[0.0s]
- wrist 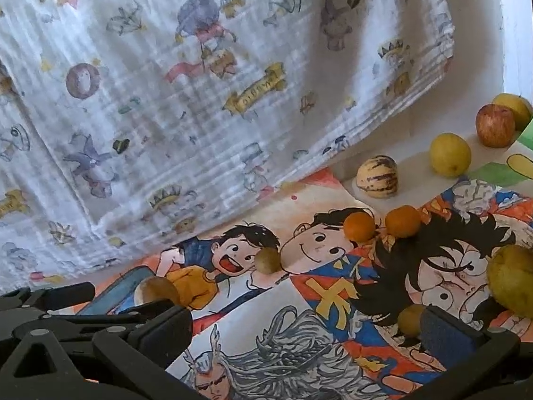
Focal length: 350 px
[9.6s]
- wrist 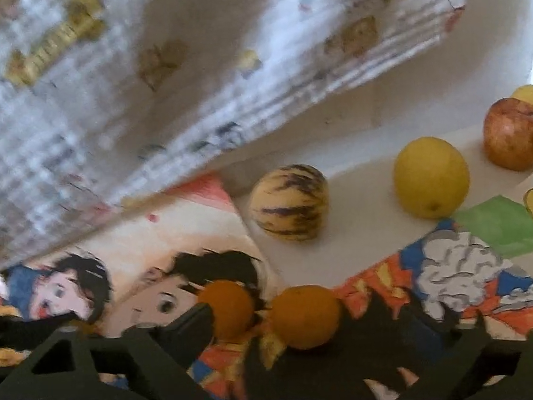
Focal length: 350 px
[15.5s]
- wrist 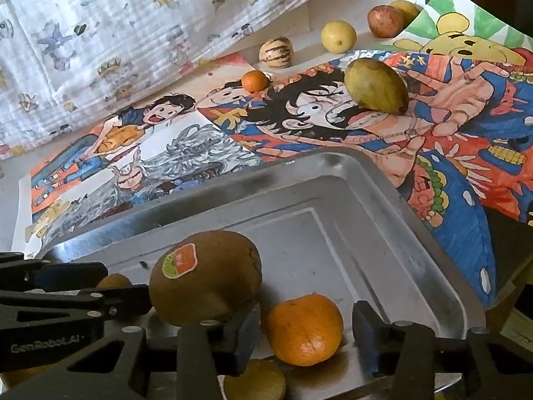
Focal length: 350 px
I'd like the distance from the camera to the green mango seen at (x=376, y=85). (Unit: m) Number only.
0.324
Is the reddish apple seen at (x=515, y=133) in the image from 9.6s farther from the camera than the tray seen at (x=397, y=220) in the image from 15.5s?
yes
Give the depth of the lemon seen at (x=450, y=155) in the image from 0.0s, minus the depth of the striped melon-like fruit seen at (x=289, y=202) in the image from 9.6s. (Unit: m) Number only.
0.191
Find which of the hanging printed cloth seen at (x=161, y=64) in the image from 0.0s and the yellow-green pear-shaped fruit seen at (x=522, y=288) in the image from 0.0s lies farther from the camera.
hanging printed cloth
